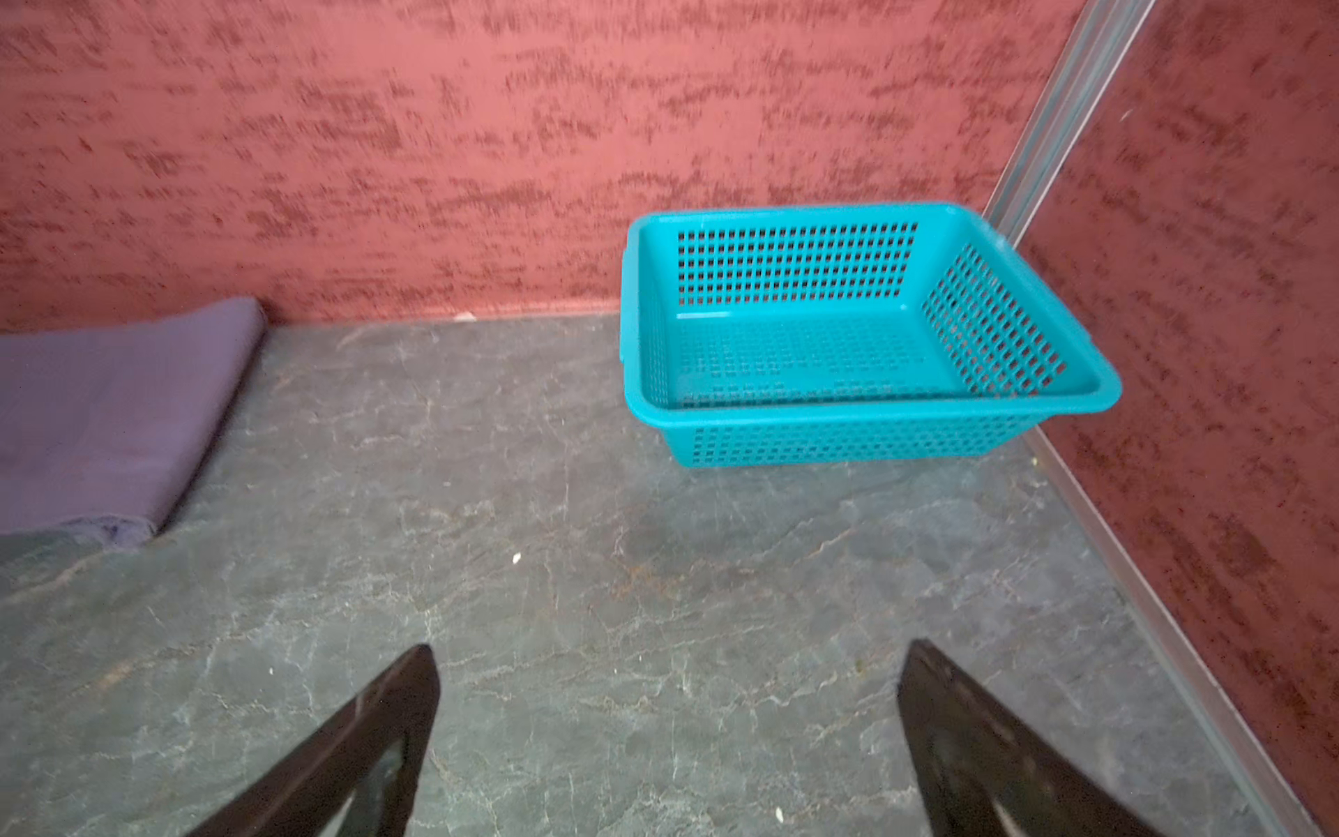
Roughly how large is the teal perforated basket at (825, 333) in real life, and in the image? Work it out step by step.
Real size: about 36.1 cm
Edge pixels: (620, 342), (1078, 323)
Size in pixels = sqrt((1078 - 620)^2 + (342 - 323)^2) = 458 px
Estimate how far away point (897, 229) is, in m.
0.489
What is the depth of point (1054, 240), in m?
0.474
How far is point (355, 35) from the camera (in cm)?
37.9
